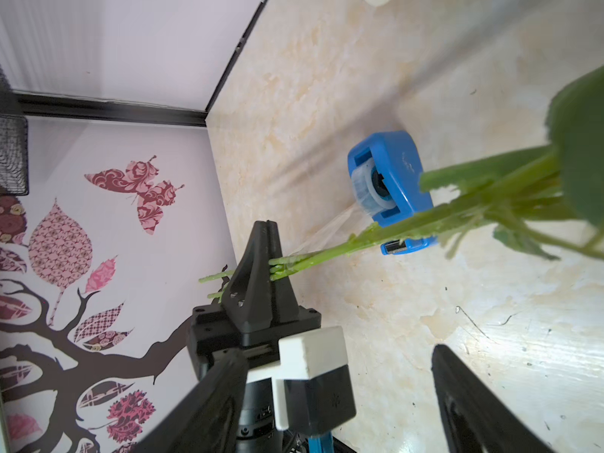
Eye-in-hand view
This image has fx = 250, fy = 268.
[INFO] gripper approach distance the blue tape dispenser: 17.4cm
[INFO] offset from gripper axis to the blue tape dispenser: 4.1cm right, 2.6cm up
